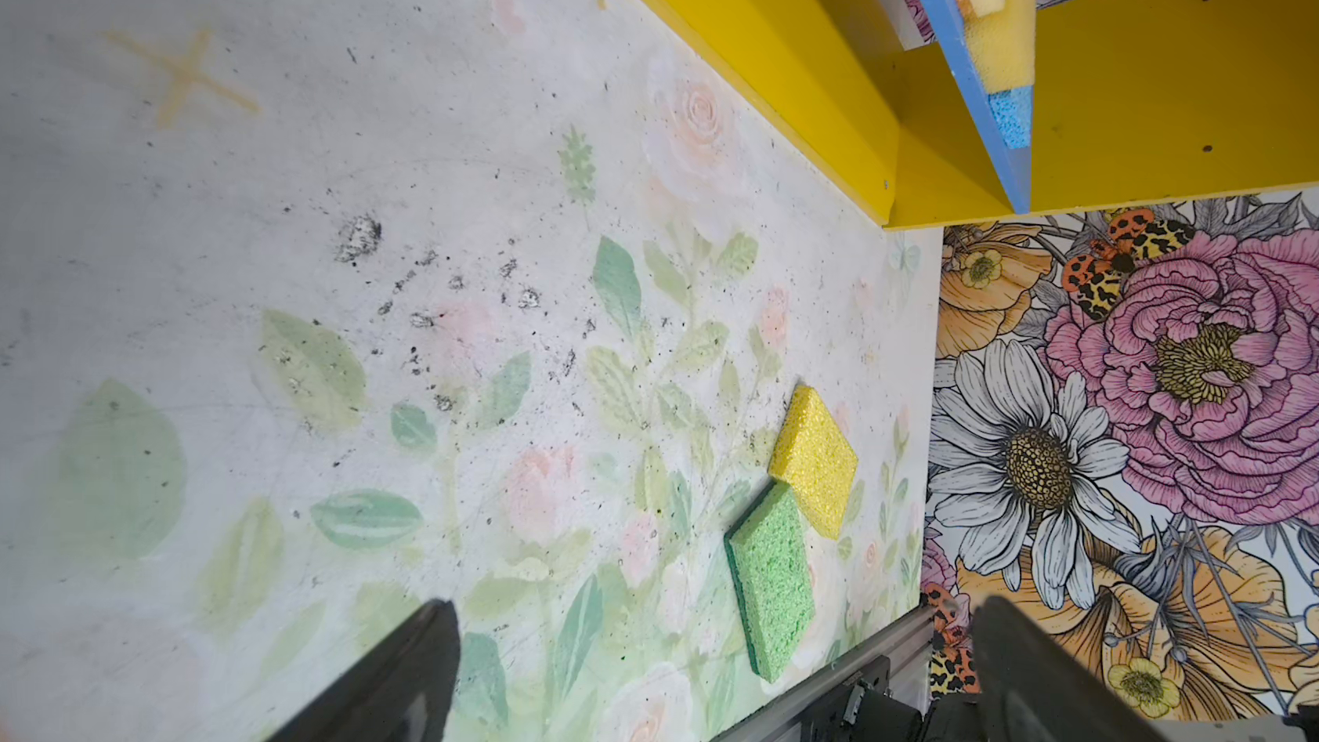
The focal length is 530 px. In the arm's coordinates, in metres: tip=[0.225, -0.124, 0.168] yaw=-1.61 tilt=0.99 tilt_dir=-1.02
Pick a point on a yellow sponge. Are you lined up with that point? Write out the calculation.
Yellow sponge: at (812, 461)
Going straight down, the gripper lands at: (367, 488)
Offset right in the image ≈ 0.317 m
Offset up in the image ≈ -0.042 m (measured in the arm's xy plane; from this camera angle, the point appears above the landing spot)
Image right, in the arm's axes = (cos(yaw), sin(yaw)) = (cos(-1.61), sin(-1.61)) = (-0.039, -0.999)
Image up, in the arm's axes = (-sin(yaw), cos(yaw)) = (0.999, -0.039)
Move = offset right * image right + offset up * image up = 0.317 * (-0.039, -0.999) + (-0.042) * (0.999, -0.039) = (-0.054, -0.315) m
New position = tip + move = (0.225, -0.124) + (-0.054, -0.315) = (0.171, -0.439) m
Distance to move = sqrt((-0.054)^2 + (-0.315)^2) = 0.320 m
Lined up (within 0.02 m)? 0.320 >= 0.02, so no
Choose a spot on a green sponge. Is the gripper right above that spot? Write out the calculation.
Green sponge: at (765, 542)
Going straight down, the gripper lands at: (367, 488)
Offset right in the image ≈ 0.243 m
Offset up in the image ≈ -0.083 m
Image right, in the arm's axes = (cos(yaw), sin(yaw)) = (cos(-1.61), sin(-1.61)) = (-0.039, -0.999)
Image up, in the arm's axes = (-sin(yaw), cos(yaw)) = (0.999, -0.039)
Move = offset right * image right + offset up * image up = 0.243 * (-0.039, -0.999) + (-0.083) * (0.999, -0.039) = (-0.092, -0.240) m
New position = tip + move = (0.225, -0.124) + (-0.092, -0.240) = (0.133, -0.364) m
Distance to move = sqrt((-0.092)^2 + (-0.240)^2) = 0.257 m
Lined up (within 0.02 m)? 0.257 >= 0.02, so no
